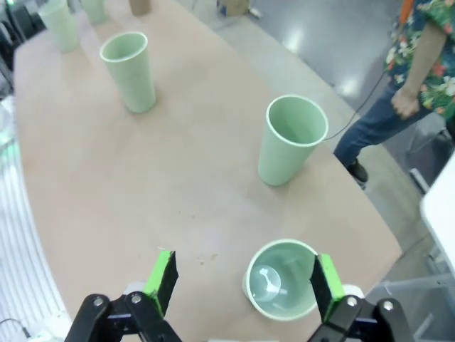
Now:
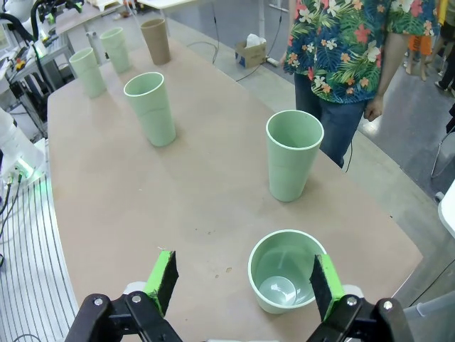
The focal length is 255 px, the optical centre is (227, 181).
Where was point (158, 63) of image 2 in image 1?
[138, 13]
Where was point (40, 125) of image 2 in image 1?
[8, 74]
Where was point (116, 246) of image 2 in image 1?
[93, 229]
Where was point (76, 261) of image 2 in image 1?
[52, 245]
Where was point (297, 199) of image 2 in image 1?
[285, 184]
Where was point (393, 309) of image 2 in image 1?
on the gripper
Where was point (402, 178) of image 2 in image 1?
[378, 149]
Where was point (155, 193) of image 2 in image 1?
[133, 168]
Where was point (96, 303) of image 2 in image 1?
on the gripper
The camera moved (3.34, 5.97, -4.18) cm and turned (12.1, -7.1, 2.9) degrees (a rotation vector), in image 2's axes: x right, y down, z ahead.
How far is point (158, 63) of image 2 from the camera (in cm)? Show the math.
Same point in image 1: (138, 13)
Lens distortion: too large to triangulate
Depth by eye ≈ 84.9 cm
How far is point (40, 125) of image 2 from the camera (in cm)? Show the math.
Same point in image 1: (8, 74)
Lens distortion: too large to triangulate
Depth by eye ≈ 203.2 cm
